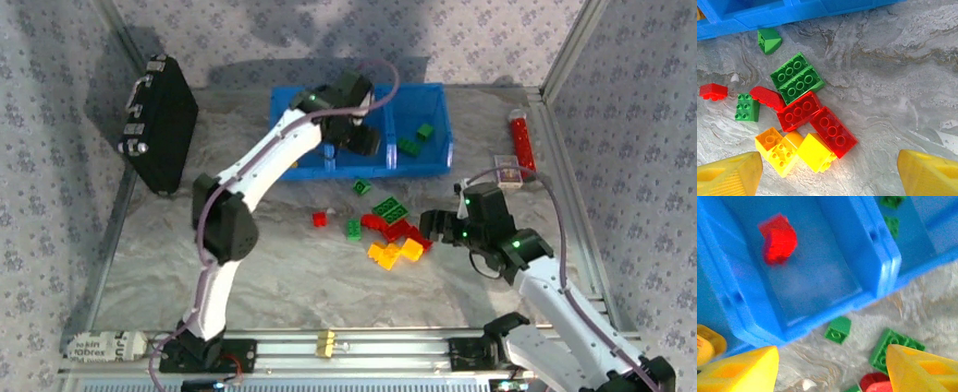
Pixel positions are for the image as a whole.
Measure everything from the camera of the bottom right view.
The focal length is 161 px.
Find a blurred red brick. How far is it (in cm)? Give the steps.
Position in the image: (778, 238)
Edges: (775, 215), (783, 264)
Size in the image = √((783 - 775)² + (264 - 215)²) = 50 px
Physical size ≈ 7.1 cm
Depth = focal length × physical size / size in the image = 161 × 7.1 / 50 = 22.9 cm
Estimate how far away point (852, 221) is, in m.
0.173
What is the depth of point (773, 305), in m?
0.218
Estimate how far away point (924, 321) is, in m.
0.271
